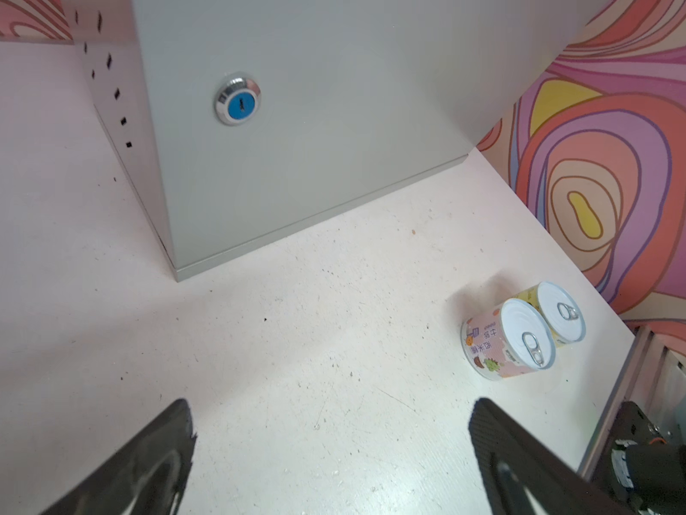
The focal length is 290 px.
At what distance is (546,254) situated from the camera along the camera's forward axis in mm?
536

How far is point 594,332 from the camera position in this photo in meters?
0.480

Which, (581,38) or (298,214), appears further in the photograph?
(581,38)

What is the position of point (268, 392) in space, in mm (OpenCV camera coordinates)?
(-66, 110, 253)

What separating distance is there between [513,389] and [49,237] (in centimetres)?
50.8

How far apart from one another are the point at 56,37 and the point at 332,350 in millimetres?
508

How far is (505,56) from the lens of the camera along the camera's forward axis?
311 mm

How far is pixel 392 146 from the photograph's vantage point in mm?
323

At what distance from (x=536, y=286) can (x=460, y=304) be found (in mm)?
93

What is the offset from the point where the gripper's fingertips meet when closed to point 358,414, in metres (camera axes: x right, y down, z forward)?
(0.019, 0.089, 0.180)

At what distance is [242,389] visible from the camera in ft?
0.807

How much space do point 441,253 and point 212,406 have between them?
33.7 centimetres

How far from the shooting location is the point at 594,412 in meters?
0.401

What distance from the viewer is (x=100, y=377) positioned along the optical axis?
0.211 metres

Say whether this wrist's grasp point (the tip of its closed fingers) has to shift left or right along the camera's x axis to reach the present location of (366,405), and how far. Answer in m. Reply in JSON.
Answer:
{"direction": "right", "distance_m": 0.027}

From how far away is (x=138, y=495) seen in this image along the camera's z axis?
7.5 centimetres

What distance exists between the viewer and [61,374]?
8.01 inches

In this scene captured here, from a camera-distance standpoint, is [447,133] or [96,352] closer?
[96,352]

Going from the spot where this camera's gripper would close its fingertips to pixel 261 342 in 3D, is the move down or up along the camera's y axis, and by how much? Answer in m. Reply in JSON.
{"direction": "down", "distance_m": 0.025}

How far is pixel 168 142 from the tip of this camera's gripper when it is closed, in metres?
0.146

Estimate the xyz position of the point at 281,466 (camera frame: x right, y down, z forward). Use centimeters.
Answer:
(-5.0, 15.7, 23.3)

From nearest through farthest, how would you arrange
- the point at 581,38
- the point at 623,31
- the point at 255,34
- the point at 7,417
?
the point at 255,34, the point at 7,417, the point at 623,31, the point at 581,38

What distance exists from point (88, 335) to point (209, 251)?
10.7cm

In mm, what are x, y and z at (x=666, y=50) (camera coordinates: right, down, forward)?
(477, -286, 439)

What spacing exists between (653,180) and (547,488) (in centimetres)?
65.2

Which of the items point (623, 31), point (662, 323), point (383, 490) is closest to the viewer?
point (383, 490)

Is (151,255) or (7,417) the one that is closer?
(7,417)
